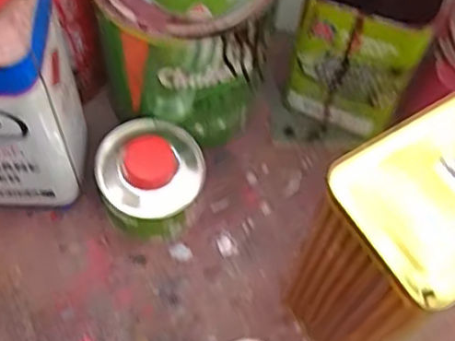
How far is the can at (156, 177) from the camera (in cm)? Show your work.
Edges: (149, 117), (149, 237)
Actual span ≈ 11.7 cm
Span in pixels = 237 - 117 = 120 px
Focal length ≈ 670 px
Depth = focal length * actual span / span in pixels = 670 * 11.7 / 120 = 65.3 cm
